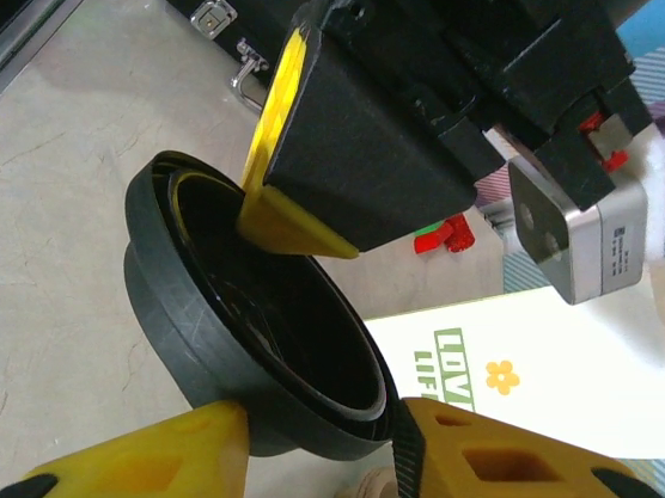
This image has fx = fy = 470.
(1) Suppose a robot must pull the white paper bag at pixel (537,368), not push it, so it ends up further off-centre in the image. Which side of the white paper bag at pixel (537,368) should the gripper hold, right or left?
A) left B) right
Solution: B
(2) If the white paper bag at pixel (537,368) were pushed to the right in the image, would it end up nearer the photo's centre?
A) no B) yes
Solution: A
